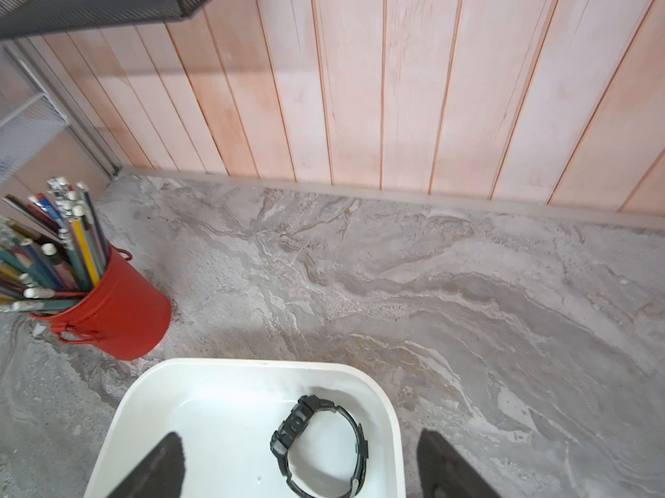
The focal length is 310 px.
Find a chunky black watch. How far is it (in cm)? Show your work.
Location: (308, 405)
Edge pixels: (283, 422), (362, 484)
Span in pixels = √((362 − 283)² + (484 − 422)²) = 100 px
True span ≈ 7.9 cm
Distance from the camera = focal length × true span / span in pixels = 310 × 7.9 / 100 = 24.5 cm
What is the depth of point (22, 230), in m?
0.276
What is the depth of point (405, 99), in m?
0.358
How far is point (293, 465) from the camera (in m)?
0.287
